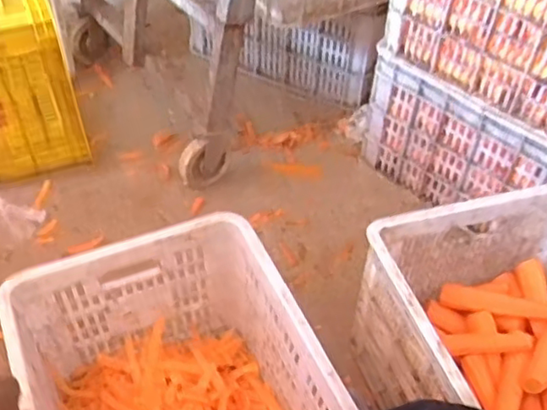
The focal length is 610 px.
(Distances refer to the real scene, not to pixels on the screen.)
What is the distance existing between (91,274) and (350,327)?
46.7cm

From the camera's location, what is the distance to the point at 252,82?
64.33 inches

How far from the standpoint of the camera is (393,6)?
1.173 metres

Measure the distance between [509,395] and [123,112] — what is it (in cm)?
109.3

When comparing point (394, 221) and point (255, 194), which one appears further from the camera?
point (255, 194)

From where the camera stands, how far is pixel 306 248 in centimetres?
124.1

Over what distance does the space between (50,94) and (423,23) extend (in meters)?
0.704

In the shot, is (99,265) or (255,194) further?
(255,194)

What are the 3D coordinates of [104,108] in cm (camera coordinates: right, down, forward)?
(-41.7, -22.2, 154.7)

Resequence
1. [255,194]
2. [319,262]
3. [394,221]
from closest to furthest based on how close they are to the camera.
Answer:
1. [394,221]
2. [319,262]
3. [255,194]

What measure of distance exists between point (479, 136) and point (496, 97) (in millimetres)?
82

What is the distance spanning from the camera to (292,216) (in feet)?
4.298

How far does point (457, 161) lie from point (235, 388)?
618mm

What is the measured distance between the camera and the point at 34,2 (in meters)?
1.129

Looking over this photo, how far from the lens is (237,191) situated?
133.5 cm

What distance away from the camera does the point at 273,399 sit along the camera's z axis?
0.942 m

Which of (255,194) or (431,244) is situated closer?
(431,244)

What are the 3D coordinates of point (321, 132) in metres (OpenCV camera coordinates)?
(0.108, -0.154, 1.469)

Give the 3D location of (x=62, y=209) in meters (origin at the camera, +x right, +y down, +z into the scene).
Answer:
(-0.458, 0.017, 1.323)

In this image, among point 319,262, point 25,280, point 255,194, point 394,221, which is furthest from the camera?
point 255,194

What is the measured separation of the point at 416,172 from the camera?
1312 millimetres

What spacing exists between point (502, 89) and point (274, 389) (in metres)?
0.628

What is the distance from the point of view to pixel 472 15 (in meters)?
1.073
